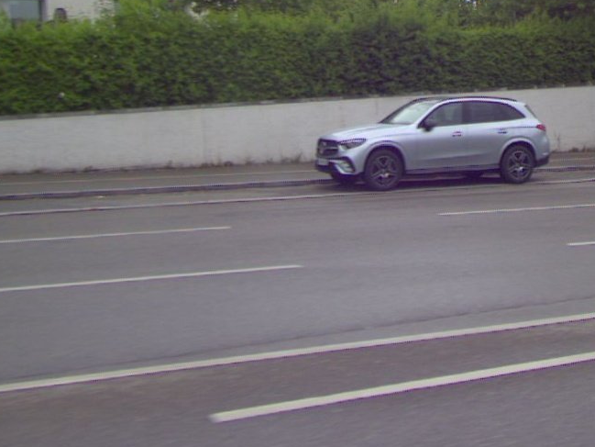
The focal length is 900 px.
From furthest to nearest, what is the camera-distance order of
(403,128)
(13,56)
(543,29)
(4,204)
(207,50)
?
(543,29)
(207,50)
(13,56)
(403,128)
(4,204)

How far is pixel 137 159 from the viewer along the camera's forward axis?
2137cm

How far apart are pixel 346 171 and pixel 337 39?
632 centimetres

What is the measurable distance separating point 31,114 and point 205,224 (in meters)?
10.5

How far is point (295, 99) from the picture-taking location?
74.0ft

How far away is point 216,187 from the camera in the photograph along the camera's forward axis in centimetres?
1601

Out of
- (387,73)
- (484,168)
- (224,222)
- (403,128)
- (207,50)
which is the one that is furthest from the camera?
(387,73)

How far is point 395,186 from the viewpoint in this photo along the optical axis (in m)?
15.8

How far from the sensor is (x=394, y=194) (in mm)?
14701

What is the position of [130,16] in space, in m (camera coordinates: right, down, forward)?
(-3.84, -4.61, 21.14)

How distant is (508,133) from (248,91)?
754 cm

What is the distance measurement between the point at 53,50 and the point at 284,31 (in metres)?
5.50

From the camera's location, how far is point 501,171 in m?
17.2

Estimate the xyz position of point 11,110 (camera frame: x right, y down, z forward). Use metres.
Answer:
(-6.14, -2.40, 20.32)

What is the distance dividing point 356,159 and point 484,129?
2.71 m

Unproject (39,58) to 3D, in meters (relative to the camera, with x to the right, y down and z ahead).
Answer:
(-5.65, -3.54, 20.49)

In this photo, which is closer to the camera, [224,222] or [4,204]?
[224,222]

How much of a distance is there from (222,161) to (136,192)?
249 inches

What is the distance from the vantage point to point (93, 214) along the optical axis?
41.7ft

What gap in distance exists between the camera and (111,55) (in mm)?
20964

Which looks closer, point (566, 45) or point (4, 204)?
point (4, 204)

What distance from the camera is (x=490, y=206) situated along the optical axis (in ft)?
42.1

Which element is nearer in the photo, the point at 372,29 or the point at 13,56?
the point at 13,56
